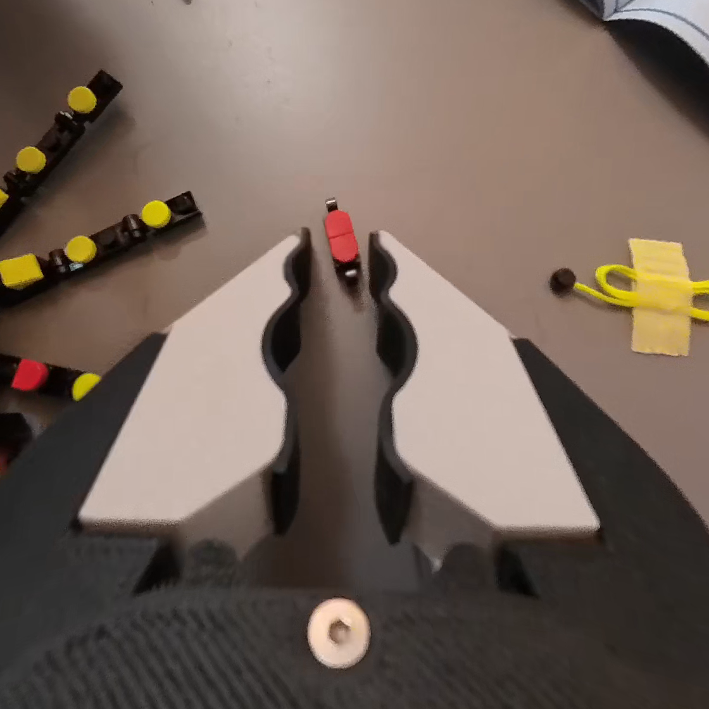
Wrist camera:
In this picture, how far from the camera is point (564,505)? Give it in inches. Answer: The distance from the camera to point (564,505) is 2.8 inches.
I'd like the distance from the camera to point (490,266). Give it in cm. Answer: Seen from the camera, point (490,266) lies at a depth of 15.2 centimeters.
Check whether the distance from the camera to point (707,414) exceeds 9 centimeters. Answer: yes
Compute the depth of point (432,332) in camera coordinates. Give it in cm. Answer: In this image, the depth of point (432,332) is roughly 9.6 centimeters.
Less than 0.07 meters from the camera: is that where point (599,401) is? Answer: no
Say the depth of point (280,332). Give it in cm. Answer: From the lens, point (280,332) is about 10.0 centimeters away.
